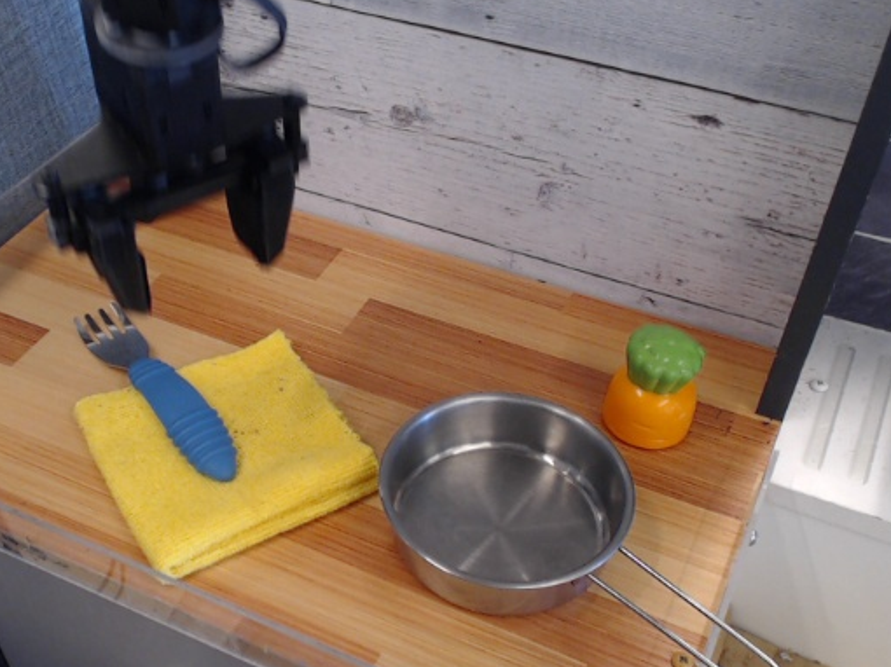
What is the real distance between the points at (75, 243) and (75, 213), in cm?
1.0
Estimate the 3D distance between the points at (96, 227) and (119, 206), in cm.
1.6
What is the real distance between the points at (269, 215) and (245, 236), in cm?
3.2
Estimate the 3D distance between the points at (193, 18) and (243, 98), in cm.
6.1
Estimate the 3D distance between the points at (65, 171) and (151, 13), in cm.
6.4
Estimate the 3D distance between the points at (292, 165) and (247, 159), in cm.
1.7
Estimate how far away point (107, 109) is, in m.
0.378
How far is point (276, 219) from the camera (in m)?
0.406
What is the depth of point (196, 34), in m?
0.331
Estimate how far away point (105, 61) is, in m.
0.356
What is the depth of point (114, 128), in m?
0.372
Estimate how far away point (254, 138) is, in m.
0.390
